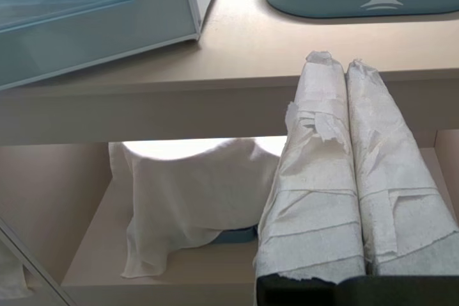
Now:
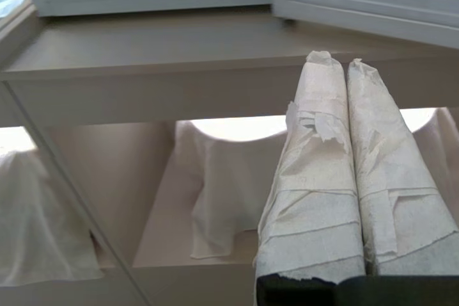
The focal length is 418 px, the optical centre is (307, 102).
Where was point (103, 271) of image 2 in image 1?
[31, 289]
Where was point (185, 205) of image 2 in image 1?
[123, 221]
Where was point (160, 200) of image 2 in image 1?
[99, 214]
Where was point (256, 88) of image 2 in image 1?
[150, 113]
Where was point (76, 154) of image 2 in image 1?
out of view
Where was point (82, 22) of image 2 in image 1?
out of view
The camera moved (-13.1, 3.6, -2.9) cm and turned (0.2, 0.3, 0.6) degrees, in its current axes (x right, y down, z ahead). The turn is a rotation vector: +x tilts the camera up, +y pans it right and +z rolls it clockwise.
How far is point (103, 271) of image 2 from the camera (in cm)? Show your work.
In image 1: (31, 289)
Lens distortion: small
With the camera's turn undone = (31, 289) rotated by (-0.2, -0.3, -0.6) degrees = (29, 294)
Parallax in x = 29 - 103 = -74 px
Pixels from centre = 29 - 307 = -278 px
Depth = (focal length * move right - pixels from centre * move ahead) / parallax = (418 * (-13.1) - (-278) * (-2.9)) / (-74) = (-5475.8 - 806.2) / (-74) = -6282 / (-74) = 84.9 cm
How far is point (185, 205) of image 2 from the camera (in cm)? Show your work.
In image 1: (123, 221)
Lens distortion: small
With the camera's turn undone = (123, 221) rotated by (-0.2, -0.3, -0.6) degrees = (121, 225)
Parallax in x = 121 - 185 = -64 px
Pixels from centre = 121 - 307 = -186 px
Depth = (focal length * move right - pixels from centre * move ahead) / parallax = (418 * (-13.1) - (-186) * (-2.9)) / (-64) = (-5475.8 - 539.4) / (-64) = -6015.2 / (-64) = 94.0 cm
